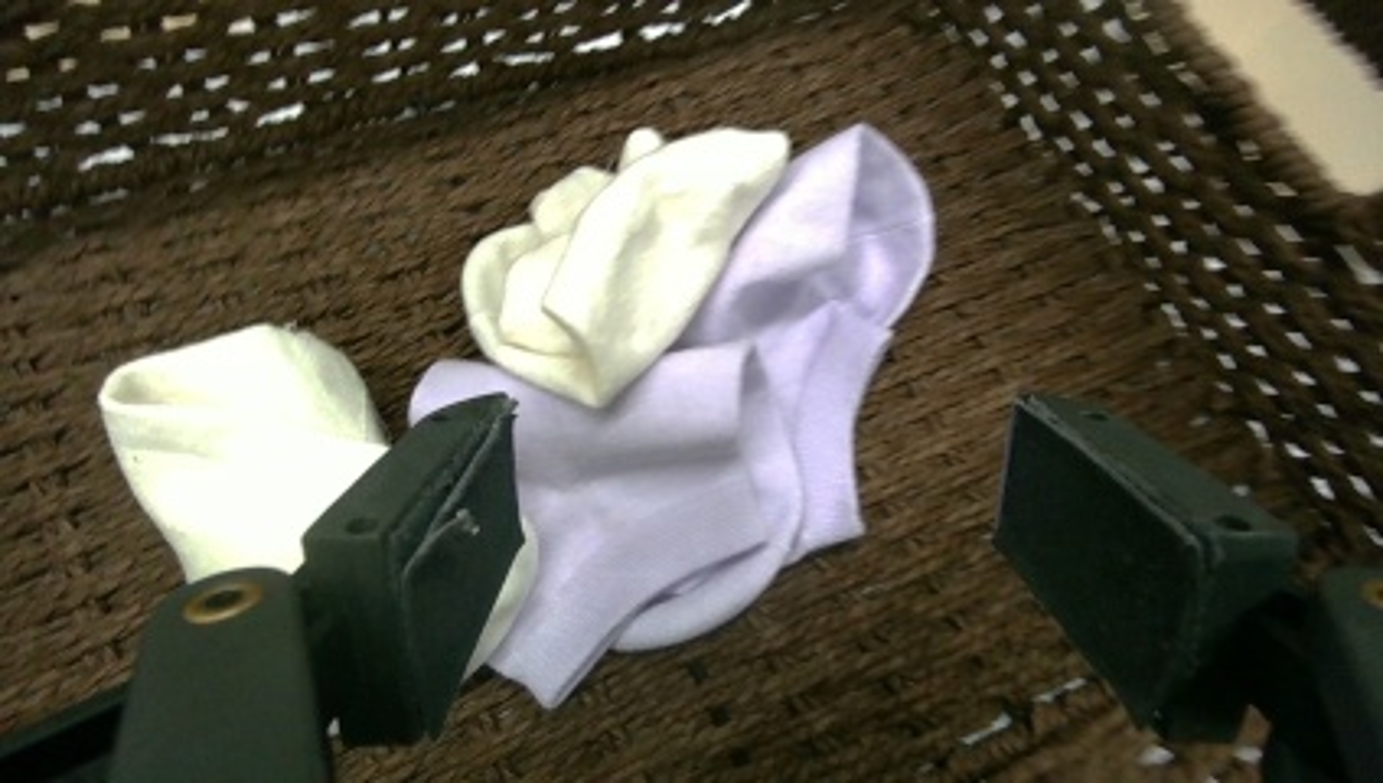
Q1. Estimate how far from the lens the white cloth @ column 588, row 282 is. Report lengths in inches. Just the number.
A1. 5.9

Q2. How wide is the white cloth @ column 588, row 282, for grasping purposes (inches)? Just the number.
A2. 3.2

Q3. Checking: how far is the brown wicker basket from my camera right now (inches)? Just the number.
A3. 8.8

